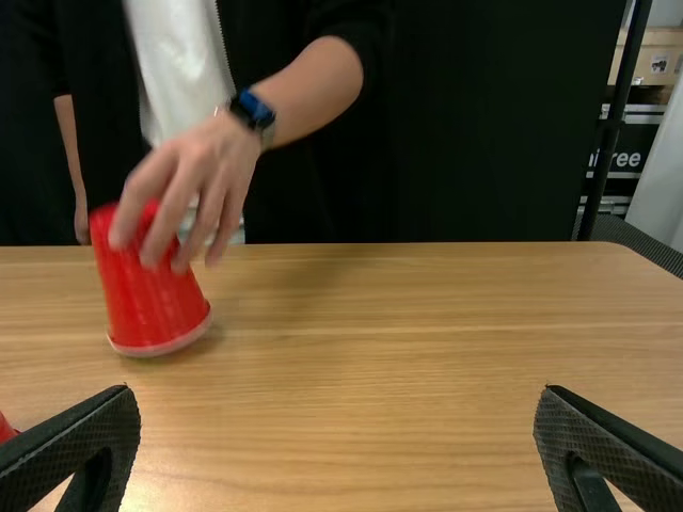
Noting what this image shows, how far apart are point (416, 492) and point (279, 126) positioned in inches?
13.53

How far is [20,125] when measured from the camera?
2.294 ft

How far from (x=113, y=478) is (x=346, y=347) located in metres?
0.330

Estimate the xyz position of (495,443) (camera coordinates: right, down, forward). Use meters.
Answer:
(0.118, 0.137, 0.302)

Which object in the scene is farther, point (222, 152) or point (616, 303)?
point (616, 303)

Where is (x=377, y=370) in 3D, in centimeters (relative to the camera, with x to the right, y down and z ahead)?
(3.9, 10.3, 37.7)

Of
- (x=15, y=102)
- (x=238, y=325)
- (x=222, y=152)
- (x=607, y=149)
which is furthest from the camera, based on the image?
(x=607, y=149)

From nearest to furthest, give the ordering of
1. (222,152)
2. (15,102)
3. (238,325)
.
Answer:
(222,152), (238,325), (15,102)

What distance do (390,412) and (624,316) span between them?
0.311 m

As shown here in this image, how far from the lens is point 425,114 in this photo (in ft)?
2.498

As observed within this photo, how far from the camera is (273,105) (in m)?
0.416

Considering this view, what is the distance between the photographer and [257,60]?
57.8cm

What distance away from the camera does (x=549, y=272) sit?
0.555 m

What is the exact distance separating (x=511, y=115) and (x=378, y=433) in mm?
672

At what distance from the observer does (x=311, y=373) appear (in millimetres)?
373

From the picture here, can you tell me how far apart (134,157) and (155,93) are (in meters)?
0.109

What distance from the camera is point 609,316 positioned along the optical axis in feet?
1.497

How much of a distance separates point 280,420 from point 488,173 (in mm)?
665

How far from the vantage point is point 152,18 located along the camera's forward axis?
22.09 inches

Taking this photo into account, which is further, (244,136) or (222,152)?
(244,136)

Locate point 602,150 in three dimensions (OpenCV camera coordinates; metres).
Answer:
(0.574, -0.230, 0.879)

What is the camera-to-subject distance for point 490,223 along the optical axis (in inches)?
33.65

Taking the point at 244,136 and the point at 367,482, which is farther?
the point at 244,136
